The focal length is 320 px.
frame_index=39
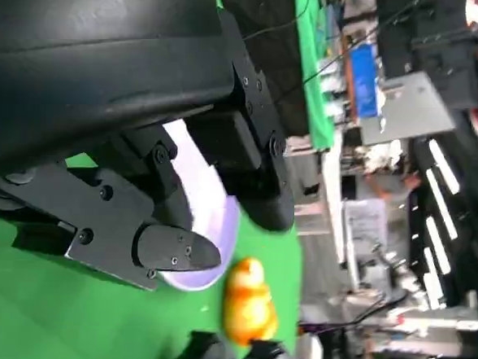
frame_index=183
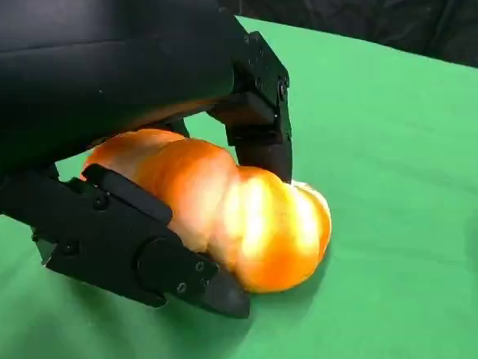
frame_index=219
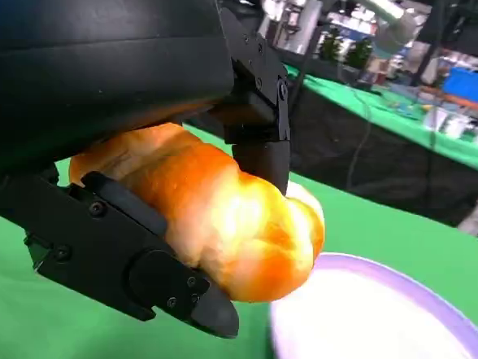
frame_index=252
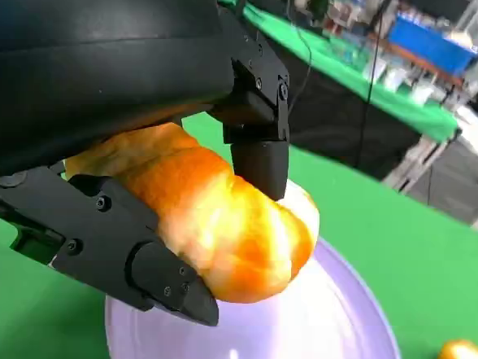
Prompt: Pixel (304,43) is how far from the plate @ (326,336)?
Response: approx. 85.7 cm

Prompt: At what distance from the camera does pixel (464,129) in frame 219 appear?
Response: approx. 91.8 cm

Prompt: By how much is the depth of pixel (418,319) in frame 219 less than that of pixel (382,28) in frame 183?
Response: 52.6 cm

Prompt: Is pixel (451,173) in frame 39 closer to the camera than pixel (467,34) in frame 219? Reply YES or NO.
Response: NO

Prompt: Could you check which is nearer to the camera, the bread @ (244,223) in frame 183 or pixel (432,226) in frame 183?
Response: the bread @ (244,223) in frame 183

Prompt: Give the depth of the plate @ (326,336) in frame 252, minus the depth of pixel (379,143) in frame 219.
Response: -69.8 cm

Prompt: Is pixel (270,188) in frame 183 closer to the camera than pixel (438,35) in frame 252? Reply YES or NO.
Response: YES

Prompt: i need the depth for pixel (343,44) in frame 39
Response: approx. 126.9 cm

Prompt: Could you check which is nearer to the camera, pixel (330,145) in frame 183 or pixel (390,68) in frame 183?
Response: pixel (330,145) in frame 183

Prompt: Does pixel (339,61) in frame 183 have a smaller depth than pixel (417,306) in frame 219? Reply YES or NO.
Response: NO

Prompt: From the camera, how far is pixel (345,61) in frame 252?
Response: approx. 93.0 cm

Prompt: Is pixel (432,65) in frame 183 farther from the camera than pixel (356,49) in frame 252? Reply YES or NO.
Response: NO

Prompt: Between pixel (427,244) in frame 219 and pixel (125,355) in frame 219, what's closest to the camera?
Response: pixel (125,355) in frame 219

